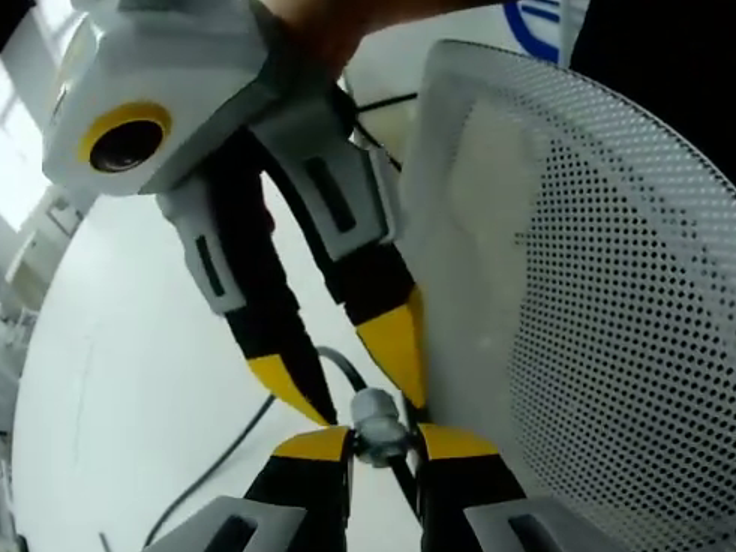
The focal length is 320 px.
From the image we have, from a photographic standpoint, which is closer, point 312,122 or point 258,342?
point 312,122

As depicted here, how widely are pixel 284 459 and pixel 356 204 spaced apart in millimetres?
80

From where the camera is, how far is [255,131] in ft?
0.311

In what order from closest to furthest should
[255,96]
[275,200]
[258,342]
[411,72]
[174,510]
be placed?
[255,96] → [258,342] → [174,510] → [275,200] → [411,72]

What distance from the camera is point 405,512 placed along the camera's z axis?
7.84 inches

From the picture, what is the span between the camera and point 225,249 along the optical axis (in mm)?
112

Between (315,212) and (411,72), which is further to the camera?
(411,72)

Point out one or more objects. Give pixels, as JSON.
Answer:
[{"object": "thin black cable", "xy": [221, 464]}, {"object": "small grey-white cable gland", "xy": [378, 425]}]

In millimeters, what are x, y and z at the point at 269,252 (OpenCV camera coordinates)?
(-40, -10, 124)

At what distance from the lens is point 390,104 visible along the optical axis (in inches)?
80.18

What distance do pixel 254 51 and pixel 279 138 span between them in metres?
0.034

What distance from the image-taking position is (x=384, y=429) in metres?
0.113

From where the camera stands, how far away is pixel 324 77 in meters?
0.087

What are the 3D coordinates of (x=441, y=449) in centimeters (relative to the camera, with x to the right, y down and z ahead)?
(2.2, 5.4, 8.6)

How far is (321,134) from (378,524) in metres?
0.266

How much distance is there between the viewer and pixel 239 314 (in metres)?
0.119

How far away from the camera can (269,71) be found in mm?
74

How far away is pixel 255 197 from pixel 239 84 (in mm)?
59
